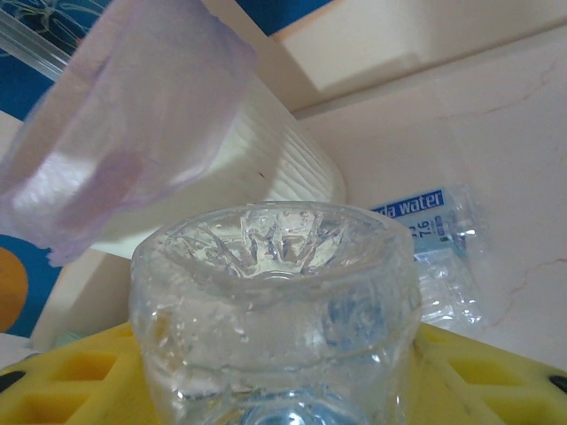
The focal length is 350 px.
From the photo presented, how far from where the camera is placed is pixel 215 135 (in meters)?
0.258

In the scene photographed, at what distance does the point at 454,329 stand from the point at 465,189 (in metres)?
0.119

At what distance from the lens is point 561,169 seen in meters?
0.297

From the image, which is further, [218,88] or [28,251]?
[28,251]

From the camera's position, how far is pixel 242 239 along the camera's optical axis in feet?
0.388

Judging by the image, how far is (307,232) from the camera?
4.56 inches

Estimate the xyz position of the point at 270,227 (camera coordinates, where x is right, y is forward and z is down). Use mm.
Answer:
(-4, 117, 5)

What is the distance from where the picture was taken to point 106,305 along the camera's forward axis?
700mm

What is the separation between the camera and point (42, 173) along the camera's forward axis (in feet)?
0.715

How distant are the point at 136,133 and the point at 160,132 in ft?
0.050

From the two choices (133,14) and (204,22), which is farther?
(204,22)

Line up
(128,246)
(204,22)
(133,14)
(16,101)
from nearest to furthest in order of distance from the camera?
(133,14)
(204,22)
(128,246)
(16,101)

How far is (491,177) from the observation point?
0.333 m

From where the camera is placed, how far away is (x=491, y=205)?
32.2 centimetres

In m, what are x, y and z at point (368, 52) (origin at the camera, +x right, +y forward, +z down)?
(0.117, 0.468, -0.216)

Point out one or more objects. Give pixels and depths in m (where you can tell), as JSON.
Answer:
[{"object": "crushed clear bottle", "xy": [433, 239]}, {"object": "lilac liner", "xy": [134, 115], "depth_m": 0.219}]

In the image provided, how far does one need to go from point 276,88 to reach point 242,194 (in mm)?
335

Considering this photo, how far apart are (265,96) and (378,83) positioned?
265 mm
